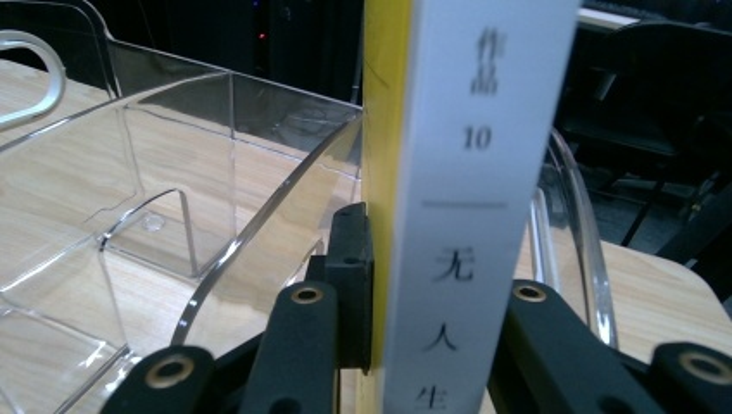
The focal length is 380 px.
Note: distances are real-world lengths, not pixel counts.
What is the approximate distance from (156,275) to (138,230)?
4.7 centimetres

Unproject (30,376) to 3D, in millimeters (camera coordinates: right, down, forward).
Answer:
(-158, 80, 177)

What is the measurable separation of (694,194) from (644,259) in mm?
1661

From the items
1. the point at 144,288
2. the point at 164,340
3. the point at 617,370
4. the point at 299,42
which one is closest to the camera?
the point at 617,370

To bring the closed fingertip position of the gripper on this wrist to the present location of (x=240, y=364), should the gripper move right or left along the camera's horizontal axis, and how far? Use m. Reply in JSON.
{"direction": "left", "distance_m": 0.031}

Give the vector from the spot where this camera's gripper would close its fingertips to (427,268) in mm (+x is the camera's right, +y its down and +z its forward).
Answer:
(0, 0, -59)

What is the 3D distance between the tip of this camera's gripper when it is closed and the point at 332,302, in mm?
45

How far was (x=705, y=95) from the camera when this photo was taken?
3.949 ft

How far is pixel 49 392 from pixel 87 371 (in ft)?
0.049

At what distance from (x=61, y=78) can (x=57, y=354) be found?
141 mm

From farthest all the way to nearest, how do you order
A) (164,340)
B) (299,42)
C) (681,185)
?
(681,185), (299,42), (164,340)

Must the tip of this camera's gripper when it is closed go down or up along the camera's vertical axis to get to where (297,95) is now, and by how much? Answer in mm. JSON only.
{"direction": "up", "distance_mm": 69}

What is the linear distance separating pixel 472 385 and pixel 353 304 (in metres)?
0.028

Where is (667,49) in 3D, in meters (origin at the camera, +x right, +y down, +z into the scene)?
(0.926, -0.487, 1.137)

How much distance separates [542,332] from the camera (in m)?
0.063

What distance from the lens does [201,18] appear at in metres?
1.264

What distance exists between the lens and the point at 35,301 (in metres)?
0.207

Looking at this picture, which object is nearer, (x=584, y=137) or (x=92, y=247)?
(x=92, y=247)

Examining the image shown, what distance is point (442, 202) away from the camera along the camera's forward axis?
1.92 inches

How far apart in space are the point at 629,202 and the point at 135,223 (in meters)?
2.021

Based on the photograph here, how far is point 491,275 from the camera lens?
0.054 meters

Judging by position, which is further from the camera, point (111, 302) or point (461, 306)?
point (111, 302)

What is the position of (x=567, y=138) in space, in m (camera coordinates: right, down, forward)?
(0.685, -0.235, 1.260)

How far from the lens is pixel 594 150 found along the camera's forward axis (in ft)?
5.598

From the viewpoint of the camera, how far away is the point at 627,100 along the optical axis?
1.511 m

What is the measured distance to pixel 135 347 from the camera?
0.642 ft

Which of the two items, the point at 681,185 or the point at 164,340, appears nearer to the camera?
the point at 164,340
